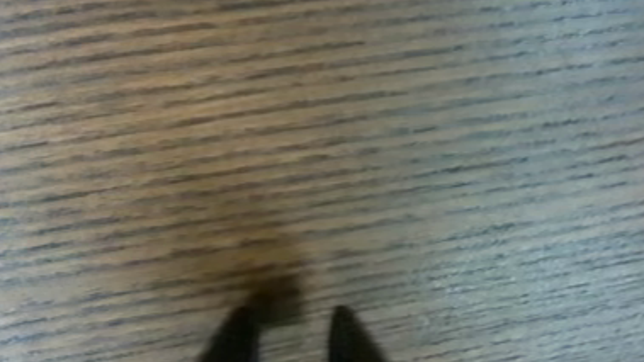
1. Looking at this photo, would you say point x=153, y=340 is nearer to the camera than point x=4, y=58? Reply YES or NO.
NO
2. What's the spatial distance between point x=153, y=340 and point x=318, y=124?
4.8cm
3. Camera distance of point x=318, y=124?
9.1cm
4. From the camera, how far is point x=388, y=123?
9.4cm
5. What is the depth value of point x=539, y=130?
10.1cm
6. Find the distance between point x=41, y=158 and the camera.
8.2cm
